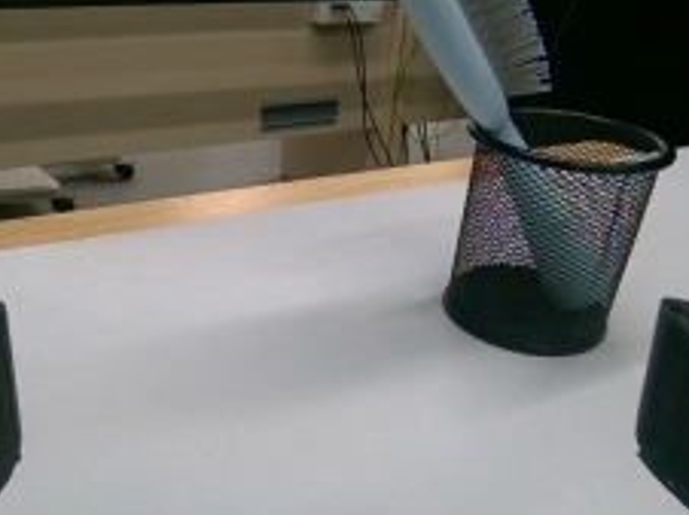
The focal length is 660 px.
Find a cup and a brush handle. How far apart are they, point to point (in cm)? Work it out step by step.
Cup: at (559, 193), depth ≈ 27.9 cm
Brush handle: at (562, 260), depth ≈ 29.6 cm
Gap in the image plane ≈ 2.9 cm
Depth gap = 29.6 − 27.9 = 1.7 cm
Total distance = √(gap in the image plane² + depth gap²) = √(2.9² + 1.7²) = 3.4 cm
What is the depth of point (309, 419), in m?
0.27
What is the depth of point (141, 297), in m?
0.36
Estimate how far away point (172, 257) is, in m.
0.40
